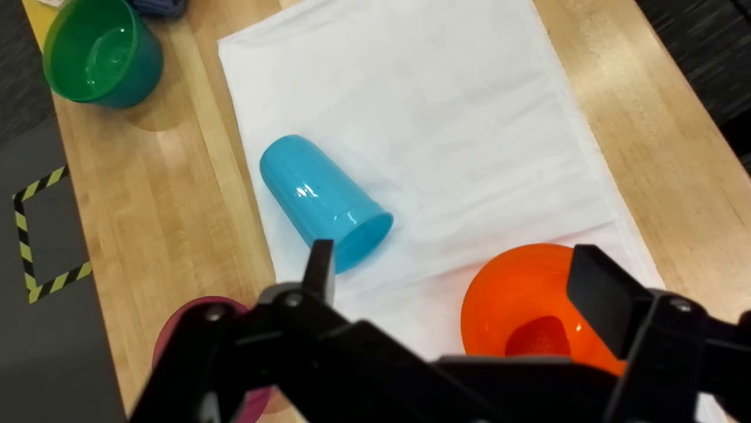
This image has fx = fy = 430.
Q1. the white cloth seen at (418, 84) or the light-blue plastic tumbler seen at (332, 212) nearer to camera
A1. The light-blue plastic tumbler is in front.

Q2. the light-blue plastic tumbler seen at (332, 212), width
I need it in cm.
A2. Close to 6.2 cm.

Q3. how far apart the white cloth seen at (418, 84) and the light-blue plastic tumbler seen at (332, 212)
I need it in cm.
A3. roughly 15.8 cm

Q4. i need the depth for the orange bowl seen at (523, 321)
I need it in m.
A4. 0.338 m, roughly.

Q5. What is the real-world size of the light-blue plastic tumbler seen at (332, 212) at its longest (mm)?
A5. I'd guess 131 mm.

